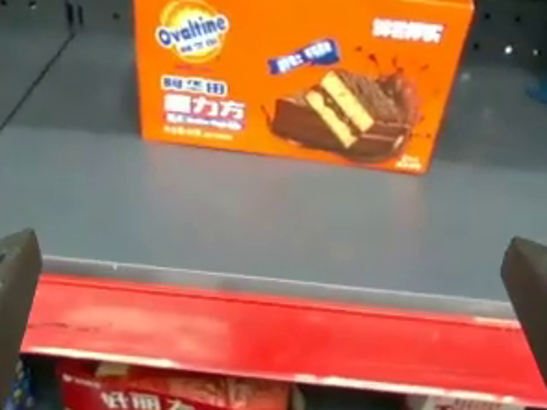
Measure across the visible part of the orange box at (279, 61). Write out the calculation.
Physical span ≈ 17.2 cm
Endpoints: (135, 48), (453, 78)
Span in pixels = √((453 − 135)² + (78 − 48)²) = 319 px
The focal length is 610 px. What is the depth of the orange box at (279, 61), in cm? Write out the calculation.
Distance from the camera = focal length × physical span / span in pixels = 610 × 17.2 / 319 = 32.9 cm
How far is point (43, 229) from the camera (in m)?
0.308
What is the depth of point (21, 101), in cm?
41.3
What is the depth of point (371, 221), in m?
0.321
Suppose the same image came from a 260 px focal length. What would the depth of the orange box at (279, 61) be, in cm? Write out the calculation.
Distance from the camera = focal length × physical span / span in pixels = 260 × 17.2 / 319 = 14.0 cm
